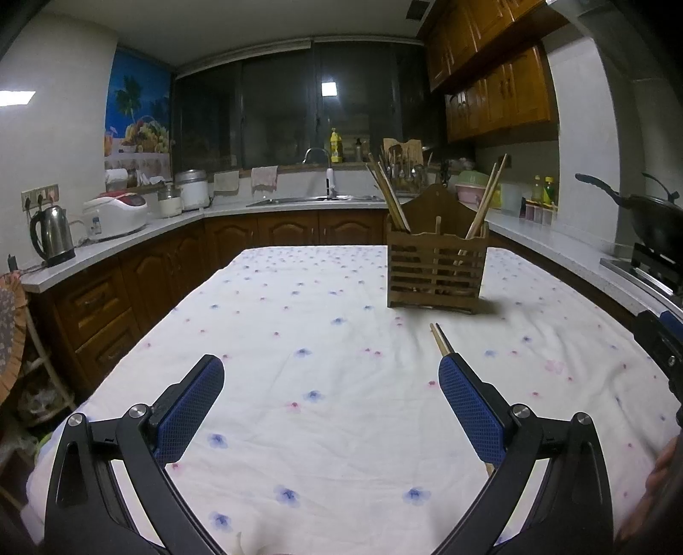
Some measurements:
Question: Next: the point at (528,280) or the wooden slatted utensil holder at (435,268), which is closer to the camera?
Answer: the wooden slatted utensil holder at (435,268)

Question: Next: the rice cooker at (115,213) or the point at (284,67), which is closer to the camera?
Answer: the rice cooker at (115,213)

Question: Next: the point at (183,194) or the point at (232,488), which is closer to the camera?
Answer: the point at (232,488)

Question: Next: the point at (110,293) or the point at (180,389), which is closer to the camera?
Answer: the point at (180,389)

